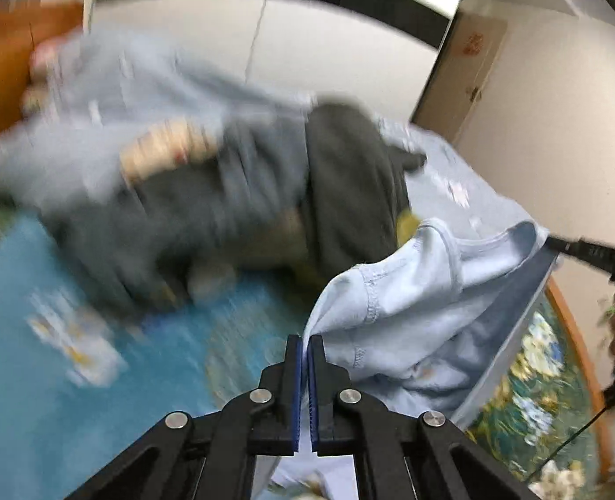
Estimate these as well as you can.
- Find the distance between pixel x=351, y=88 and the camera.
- 141.3 centimetres.
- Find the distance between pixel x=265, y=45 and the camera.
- 117.8 centimetres.
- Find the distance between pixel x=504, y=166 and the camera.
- 194.2 centimetres.
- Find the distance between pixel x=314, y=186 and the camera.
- 29.5 centimetres.
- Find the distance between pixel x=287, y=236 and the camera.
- 32.5 centimetres.
